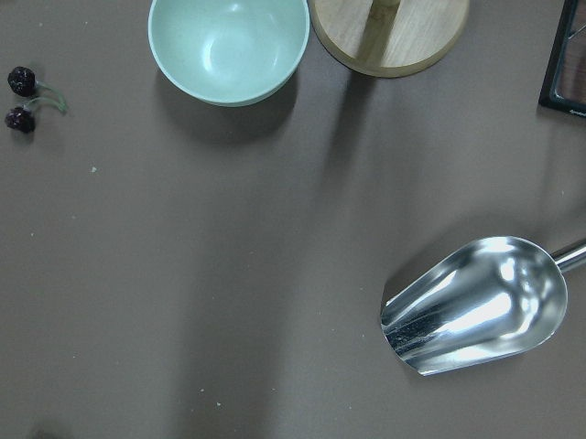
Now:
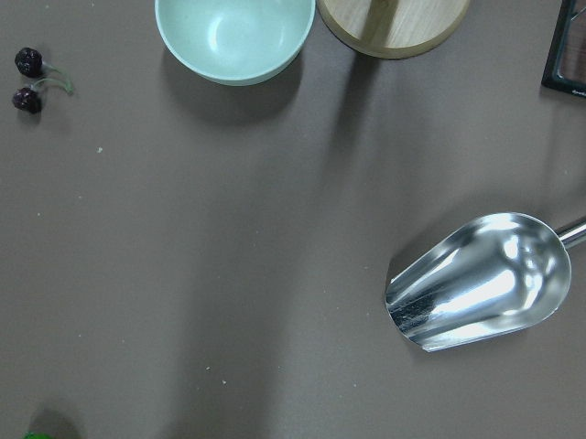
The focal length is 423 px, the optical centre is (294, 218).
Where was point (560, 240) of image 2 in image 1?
[557, 263]
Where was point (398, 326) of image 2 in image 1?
[394, 348]
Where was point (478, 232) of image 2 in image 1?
[475, 254]
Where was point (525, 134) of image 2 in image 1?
[521, 154]
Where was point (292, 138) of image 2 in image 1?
[287, 158]
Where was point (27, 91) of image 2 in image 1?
[20, 111]
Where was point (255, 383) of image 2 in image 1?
[250, 405]
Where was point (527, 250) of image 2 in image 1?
[524, 272]
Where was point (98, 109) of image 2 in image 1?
[92, 128]
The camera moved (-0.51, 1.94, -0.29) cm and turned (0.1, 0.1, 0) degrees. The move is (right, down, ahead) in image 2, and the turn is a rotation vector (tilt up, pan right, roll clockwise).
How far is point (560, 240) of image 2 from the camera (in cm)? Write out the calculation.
Same point in image 1: (557, 263)
Lens distortion: small
Without the rotation = (557, 263) rotated by (-0.1, -0.1, 0) degrees = (556, 264)
Shift in y = 264 − 240 = 24 px
Pixels from centre = 264 − 218 = 46 px
Depth = (focal length × move down − pixels from centre × move ahead) ÷ shift = (423 × 1.94 − 46 × (-0.29)) ÷ 24 = (820.62 − (-13.34)) ÷ 24 = 833.96 ÷ 24 = 34.7 cm
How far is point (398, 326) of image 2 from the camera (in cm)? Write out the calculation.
Same point in image 1: (394, 348)
Lens distortion: small
Without the rotation = (394, 348) rotated by (-0.1, -0.1, 0) degrees = (393, 349)
Shift in y = 349 − 326 = 23 px
Pixels from centre = 349 − 218 = 131 px
Depth = (focal length × move down − pixels from centre × move ahead) ÷ shift = (423 × 1.94 − 131 × (-0.29)) ÷ 23 = (820.62 − (-37.99)) ÷ 23 = 858.61 ÷ 23 = 37.3 cm
